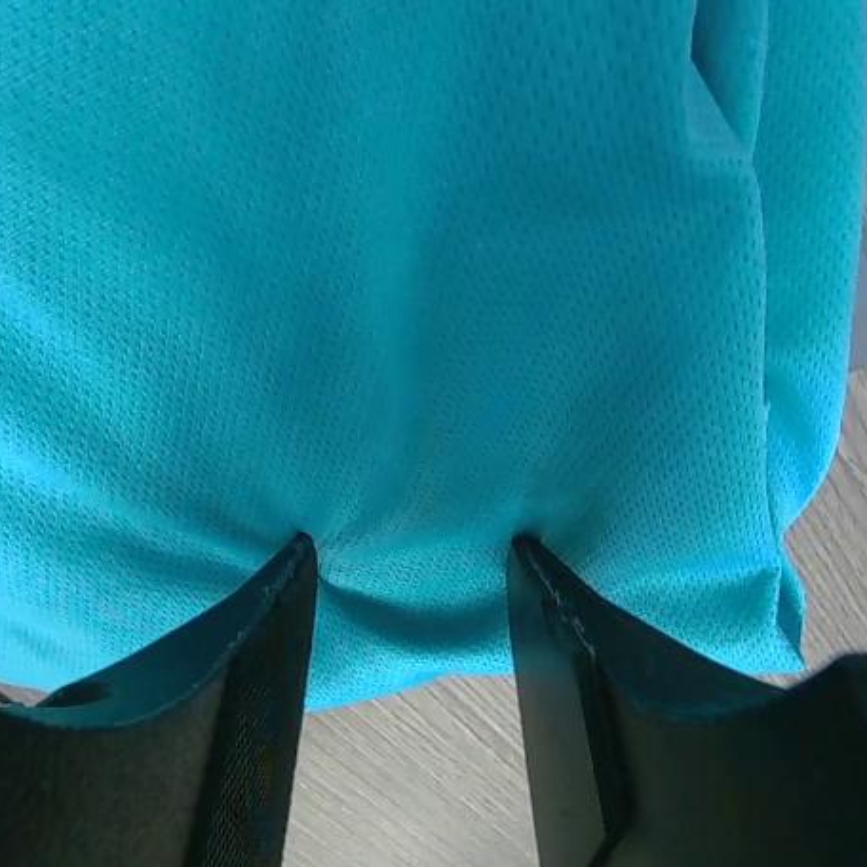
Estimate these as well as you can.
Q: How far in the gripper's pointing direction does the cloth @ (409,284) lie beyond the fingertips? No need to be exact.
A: 2 centimetres
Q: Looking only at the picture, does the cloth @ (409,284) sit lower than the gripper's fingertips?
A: no
